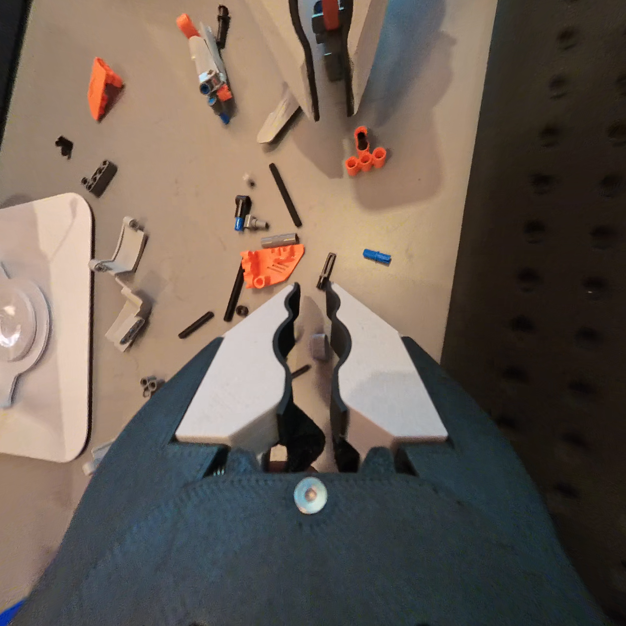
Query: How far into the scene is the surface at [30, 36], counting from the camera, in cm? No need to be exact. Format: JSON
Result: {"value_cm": 26}
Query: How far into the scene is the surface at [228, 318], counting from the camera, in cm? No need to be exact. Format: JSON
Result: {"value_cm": 18}
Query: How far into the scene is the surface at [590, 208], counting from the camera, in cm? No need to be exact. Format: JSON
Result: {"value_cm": 11}
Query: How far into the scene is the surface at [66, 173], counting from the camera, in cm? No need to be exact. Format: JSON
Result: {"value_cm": 23}
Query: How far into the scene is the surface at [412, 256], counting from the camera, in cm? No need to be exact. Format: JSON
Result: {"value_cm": 15}
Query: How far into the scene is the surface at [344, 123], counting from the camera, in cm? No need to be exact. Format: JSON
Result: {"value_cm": 16}
